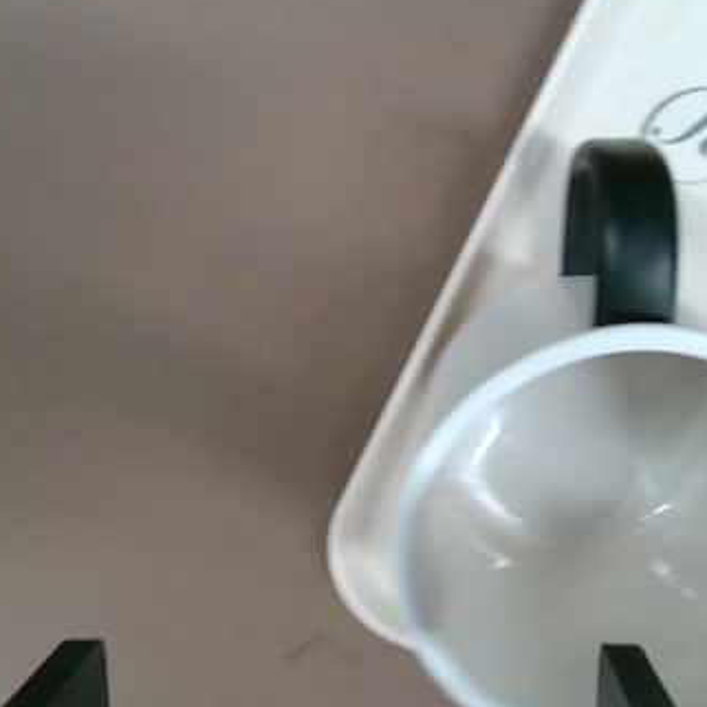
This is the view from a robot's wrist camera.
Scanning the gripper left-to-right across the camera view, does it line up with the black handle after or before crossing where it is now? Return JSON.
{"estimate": "after"}
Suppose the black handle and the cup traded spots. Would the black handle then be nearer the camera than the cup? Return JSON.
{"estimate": "no"}
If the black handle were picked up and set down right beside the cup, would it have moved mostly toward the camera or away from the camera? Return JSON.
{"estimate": "away from the camera"}
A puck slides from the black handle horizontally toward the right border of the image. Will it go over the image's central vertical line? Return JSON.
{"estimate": "no"}
